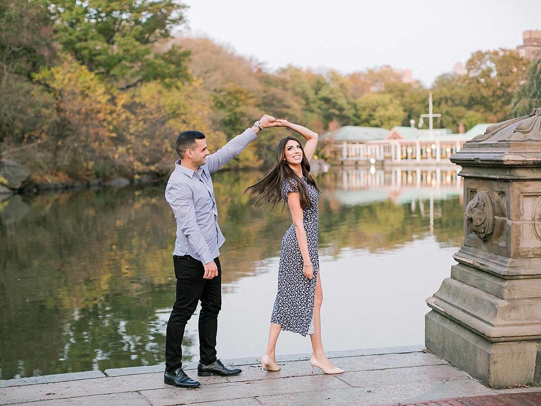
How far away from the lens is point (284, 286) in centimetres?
450

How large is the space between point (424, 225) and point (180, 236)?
12.6 meters

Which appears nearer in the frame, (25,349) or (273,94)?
(25,349)

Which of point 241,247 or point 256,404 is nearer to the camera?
point 256,404

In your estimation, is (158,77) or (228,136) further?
(228,136)

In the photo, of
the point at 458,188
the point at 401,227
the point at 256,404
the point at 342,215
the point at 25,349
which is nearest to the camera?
the point at 256,404

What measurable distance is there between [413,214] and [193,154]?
15353mm

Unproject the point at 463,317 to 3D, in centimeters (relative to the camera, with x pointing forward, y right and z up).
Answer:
(421, 126, -75)

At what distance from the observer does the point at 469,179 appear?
4.44m

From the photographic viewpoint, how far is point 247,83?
58.9 m

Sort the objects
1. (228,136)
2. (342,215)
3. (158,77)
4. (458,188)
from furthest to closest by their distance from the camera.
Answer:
1. (228,136)
2. (158,77)
3. (458,188)
4. (342,215)

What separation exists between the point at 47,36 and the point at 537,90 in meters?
23.7

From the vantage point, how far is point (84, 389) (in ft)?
13.2

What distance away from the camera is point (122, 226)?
16578 millimetres

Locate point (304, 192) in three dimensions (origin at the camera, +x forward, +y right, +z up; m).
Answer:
(4.44, 0.24, 0.07)

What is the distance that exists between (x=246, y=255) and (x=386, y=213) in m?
8.11

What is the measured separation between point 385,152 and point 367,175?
23.3 m

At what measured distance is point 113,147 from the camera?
3353 cm

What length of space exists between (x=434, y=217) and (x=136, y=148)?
20.8 metres

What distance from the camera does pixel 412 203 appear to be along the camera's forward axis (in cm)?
2233

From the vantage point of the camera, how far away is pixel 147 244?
13328 mm

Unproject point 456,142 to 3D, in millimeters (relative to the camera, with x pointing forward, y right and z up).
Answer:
(62031, 17900, 5810)

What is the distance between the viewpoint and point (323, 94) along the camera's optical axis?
7138cm
